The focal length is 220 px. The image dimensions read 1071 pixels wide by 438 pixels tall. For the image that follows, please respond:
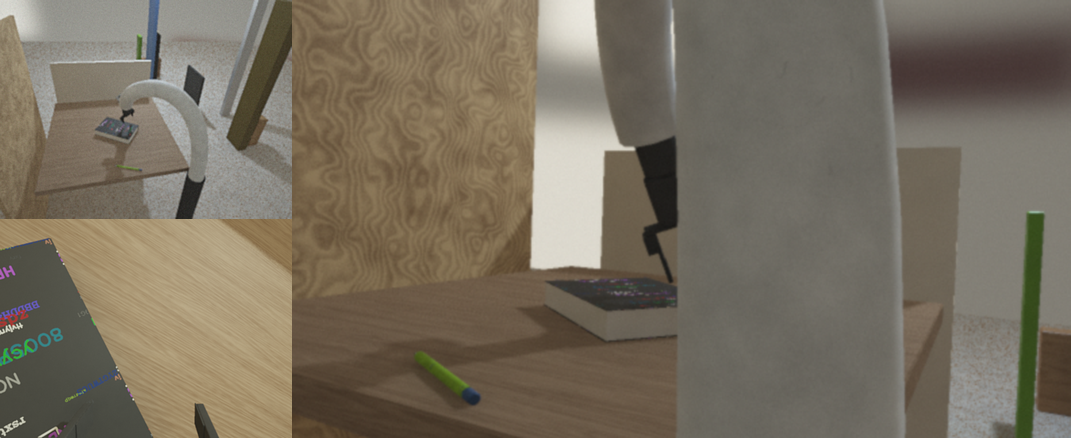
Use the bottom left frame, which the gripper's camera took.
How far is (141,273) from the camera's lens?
0.229 metres

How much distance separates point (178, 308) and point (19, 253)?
0.146 metres

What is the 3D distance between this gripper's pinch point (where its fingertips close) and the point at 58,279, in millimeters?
115

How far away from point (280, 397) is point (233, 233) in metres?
0.209

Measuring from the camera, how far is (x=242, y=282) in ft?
0.876

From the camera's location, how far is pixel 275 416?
0.774ft

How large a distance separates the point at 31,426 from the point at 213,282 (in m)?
0.220

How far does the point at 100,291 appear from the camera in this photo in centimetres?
21.1

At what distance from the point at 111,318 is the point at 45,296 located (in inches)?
2.42

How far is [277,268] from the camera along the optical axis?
0.958 ft

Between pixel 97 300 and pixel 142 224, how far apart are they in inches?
4.04

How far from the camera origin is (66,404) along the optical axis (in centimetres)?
15.2

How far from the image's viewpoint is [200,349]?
228 millimetres

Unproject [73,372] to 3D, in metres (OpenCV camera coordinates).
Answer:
(-0.051, 0.031, 0.158)

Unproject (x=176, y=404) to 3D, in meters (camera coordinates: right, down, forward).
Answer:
(0.029, 0.071, 0.207)

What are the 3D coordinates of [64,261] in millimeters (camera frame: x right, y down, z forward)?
(-75, -61, 208)

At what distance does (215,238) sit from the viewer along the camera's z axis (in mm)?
271

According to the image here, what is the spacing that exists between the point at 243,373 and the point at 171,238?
6.70 inches

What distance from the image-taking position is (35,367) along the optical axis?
152 millimetres
